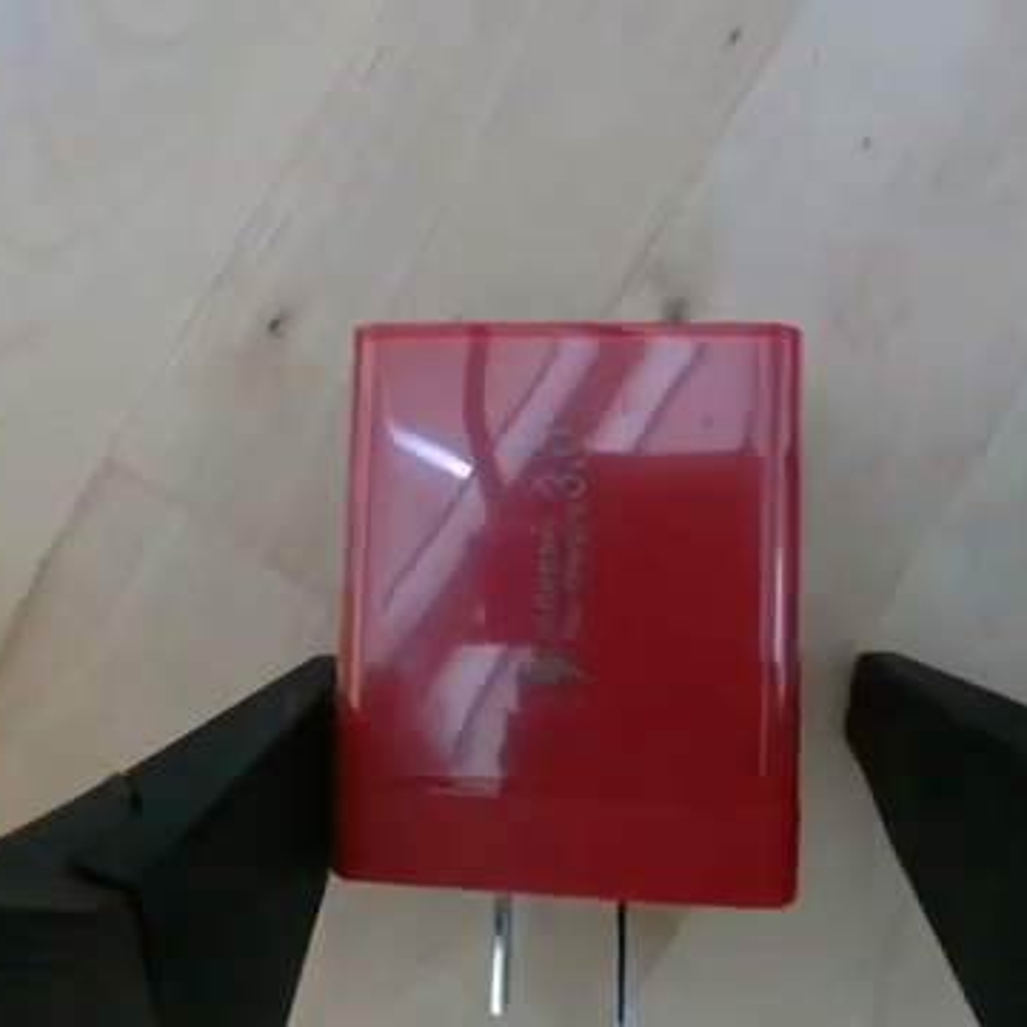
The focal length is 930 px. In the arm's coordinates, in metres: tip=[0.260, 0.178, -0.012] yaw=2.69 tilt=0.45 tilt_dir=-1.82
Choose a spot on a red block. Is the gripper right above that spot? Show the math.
Red block: at (566, 611)
Where the gripper would land: (600, 685)
Gap right in the picture: about -0.002 m
Gap up in the picture: about 0.009 m
Picture right, in the arm's axes = (cos(yaw), sin(yaw)) = (cos(2.69), sin(2.69)) = (-0.900, 0.436)
Picture up, in the arm's axes = (-sin(yaw), cos(yaw)) = (-0.436, -0.900)
Move = gap right * picture right + gap up * picture up = -0.002 * (-0.900, 0.436) + 0.009 * (-0.436, -0.900) = (-0.002, -0.009) m
New position = tip + move = (0.260, 0.178) + (-0.002, -0.009) = (0.258, 0.169) m
Distance to move = sqrt((-0.002)^2 + (-0.009)^2) = 0.009 m
Lined up (within 0.02 m)? 0.009 < 0.02, so yes
